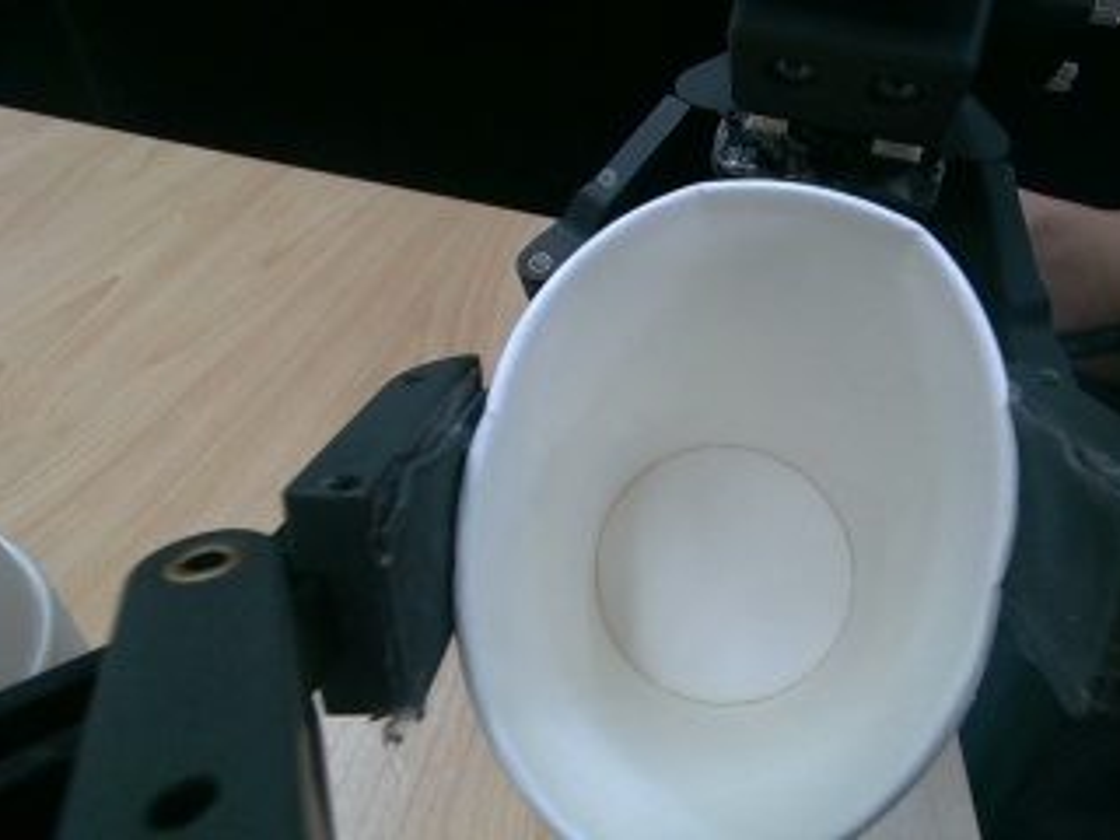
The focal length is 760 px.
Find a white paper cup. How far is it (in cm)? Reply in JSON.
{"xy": [740, 498], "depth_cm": 12.4}
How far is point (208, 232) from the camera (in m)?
0.404
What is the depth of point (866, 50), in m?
0.141
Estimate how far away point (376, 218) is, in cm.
45.1
